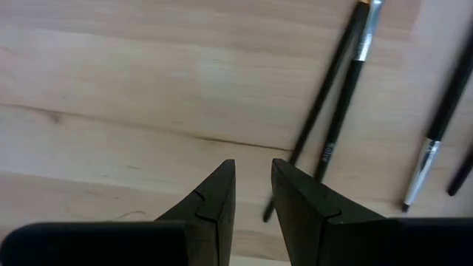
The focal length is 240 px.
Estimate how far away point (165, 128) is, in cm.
14.1
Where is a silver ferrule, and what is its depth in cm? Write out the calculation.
Position in the image: (431, 147)
Opposite edges: (407, 204), (433, 140)
Apparent size = √((433 - 407)² + (204 - 140)²) = 69 px
True size ≈ 4.1 cm
Distance = focal length × true size / apparent size = 240 × 4.1 / 69 = 14.3 cm
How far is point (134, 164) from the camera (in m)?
0.151
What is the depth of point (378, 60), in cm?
12.0
